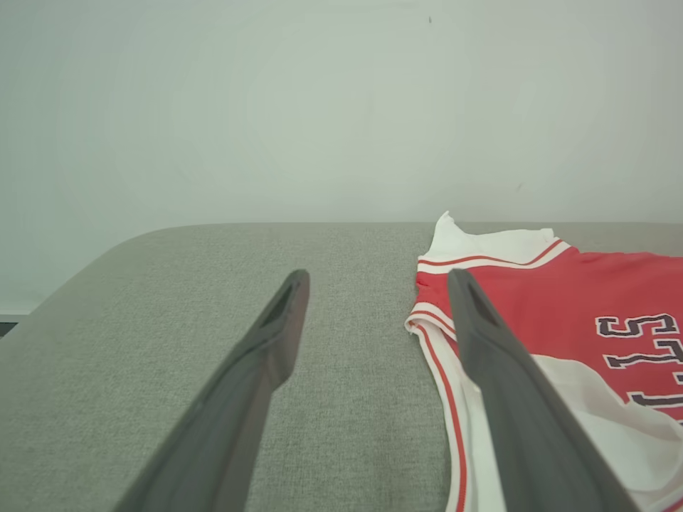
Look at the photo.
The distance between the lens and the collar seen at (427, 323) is 25.2 centimeters.
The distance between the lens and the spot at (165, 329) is 28.7 centimeters.
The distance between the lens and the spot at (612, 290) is 27.7 centimeters.
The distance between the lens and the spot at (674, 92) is 51.0 centimeters.
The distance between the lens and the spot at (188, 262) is 38.6 centimeters.
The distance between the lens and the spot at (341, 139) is 57.7 centimeters.
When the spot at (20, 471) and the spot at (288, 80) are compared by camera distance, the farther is the spot at (288, 80).
